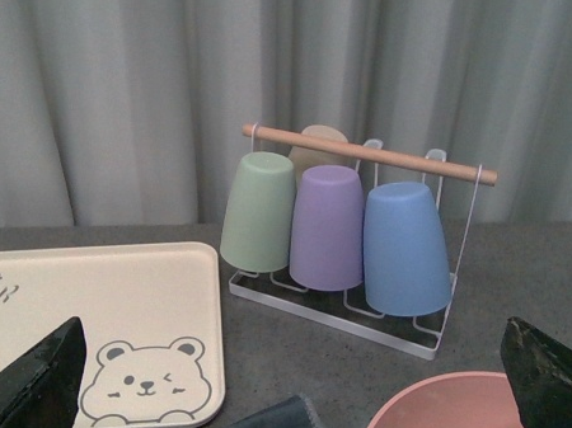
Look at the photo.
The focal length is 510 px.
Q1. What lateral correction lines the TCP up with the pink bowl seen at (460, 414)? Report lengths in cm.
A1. 14.5 cm right

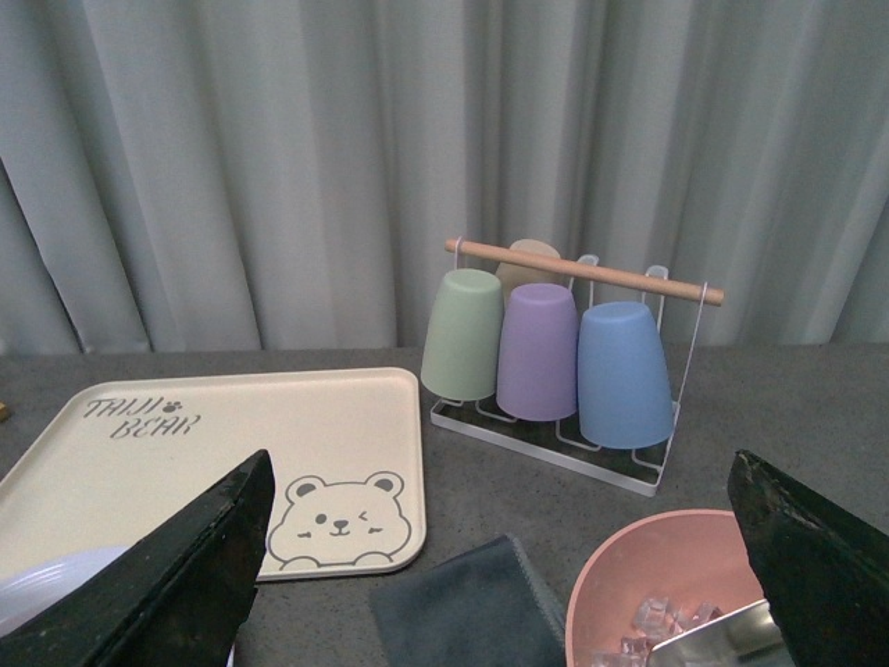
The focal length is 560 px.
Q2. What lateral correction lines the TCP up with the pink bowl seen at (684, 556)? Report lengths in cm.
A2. 14.5 cm right

